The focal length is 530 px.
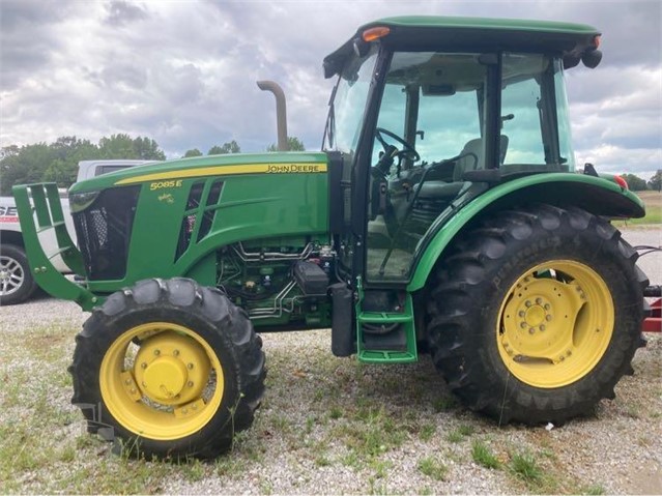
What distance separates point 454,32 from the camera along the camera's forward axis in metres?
3.00

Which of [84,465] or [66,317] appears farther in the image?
[66,317]

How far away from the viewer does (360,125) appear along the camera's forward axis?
320 cm

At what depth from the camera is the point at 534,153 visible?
3.35 m

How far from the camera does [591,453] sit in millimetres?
2846

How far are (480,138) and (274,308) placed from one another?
5.50 ft

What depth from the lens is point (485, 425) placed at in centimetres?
316

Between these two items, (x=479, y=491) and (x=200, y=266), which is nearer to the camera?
(x=479, y=491)

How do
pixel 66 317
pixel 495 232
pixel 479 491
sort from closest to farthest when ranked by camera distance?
1. pixel 479 491
2. pixel 495 232
3. pixel 66 317

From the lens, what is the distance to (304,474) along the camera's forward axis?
2641 mm

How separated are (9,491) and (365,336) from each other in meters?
1.96

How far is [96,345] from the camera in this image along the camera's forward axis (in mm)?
2703

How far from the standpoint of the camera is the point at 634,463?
2764 mm

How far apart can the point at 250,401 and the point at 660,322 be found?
306cm

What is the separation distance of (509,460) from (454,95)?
6.98 feet

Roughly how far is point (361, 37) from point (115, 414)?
2.46 meters

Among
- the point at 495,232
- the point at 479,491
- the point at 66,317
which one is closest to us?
the point at 479,491

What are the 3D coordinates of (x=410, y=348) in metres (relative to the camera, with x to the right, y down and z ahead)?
(0.47, 0.60, 3.13)

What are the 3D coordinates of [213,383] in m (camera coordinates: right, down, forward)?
(-0.79, 0.92, 3.58)

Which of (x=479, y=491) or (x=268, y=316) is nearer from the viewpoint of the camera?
(x=479, y=491)

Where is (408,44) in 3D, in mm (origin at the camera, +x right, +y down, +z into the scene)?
(450, -1182, 3057)

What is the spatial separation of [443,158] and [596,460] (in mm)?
1885

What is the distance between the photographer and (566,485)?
8.37ft
